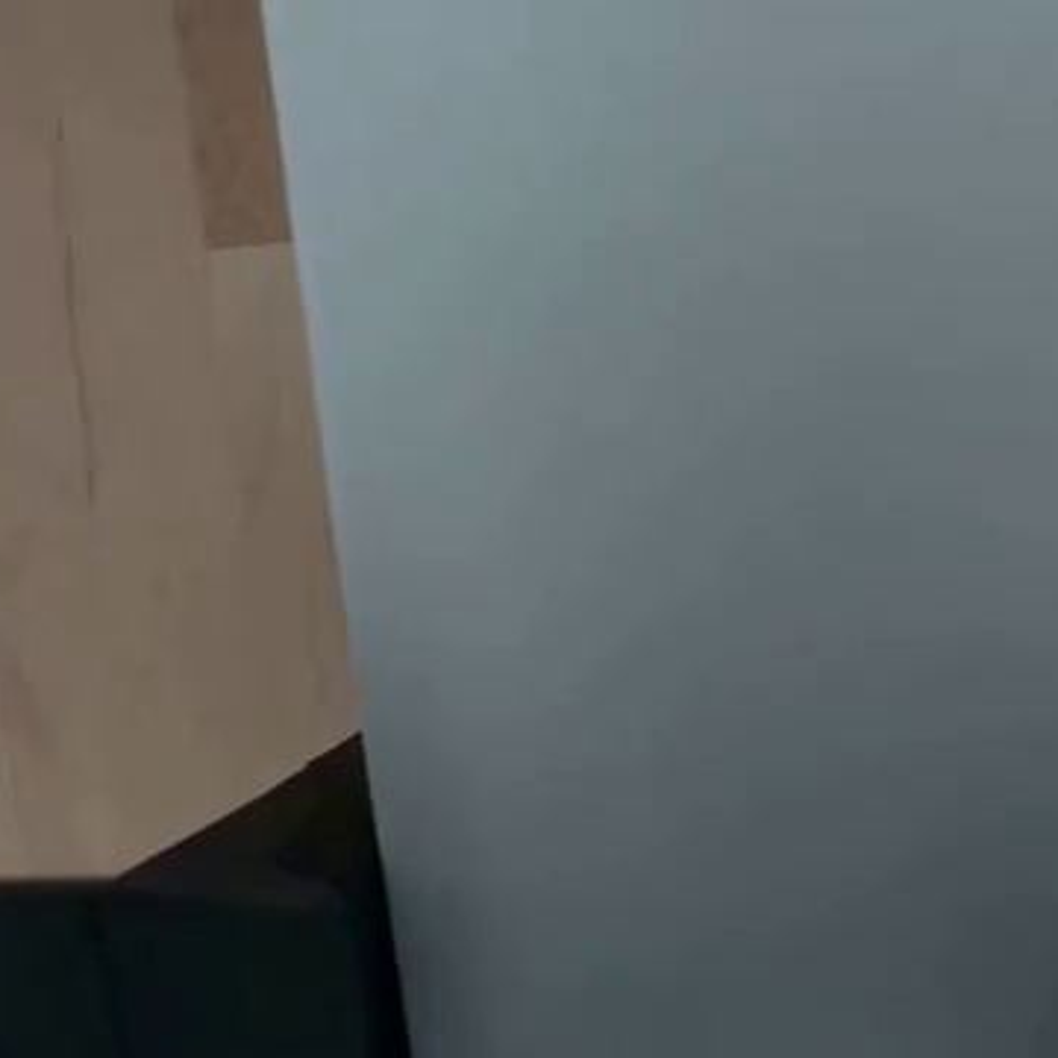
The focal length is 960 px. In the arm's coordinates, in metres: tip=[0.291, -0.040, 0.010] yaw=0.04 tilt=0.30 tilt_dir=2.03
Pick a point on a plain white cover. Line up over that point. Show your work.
Plain white cover: at (718, 501)
Spot straight below the gripper: (727, 695)
Error right in the picture ≈ 0.000 m
Error up in the picture ≈ 0.024 m
Picture right, in the arm's axes = (cos(yaw), sin(yaw)) = (cos(0.04), sin(0.04)) = (0.999, 0.040)
Picture up, in the arm's axes = (-sin(yaw), cos(yaw)) = (-0.040, 0.999)
Move = error right * picture right + error up * picture up = 0.000 * (0.999, 0.040) + 0.024 * (-0.040, 0.999) = (-0.001, 0.024) m
New position = tip + move = (0.291, -0.040) + (-0.001, 0.024) = (0.290, -0.016) m
Distance to move = sqrt((-0.001)^2 + 0.024^2) = 0.024 m
Lined up before moving (within 0.02 m)? 0.024 >= 0.02, so no
